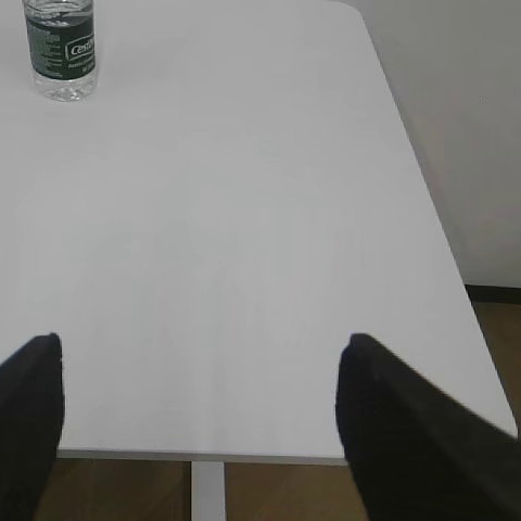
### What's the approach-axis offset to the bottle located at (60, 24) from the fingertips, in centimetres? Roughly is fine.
About 39 cm.

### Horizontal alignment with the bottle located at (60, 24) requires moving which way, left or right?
The answer is left.

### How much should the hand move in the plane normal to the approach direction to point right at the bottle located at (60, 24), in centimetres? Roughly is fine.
You'd move 11 cm to the left and 5 cm up.

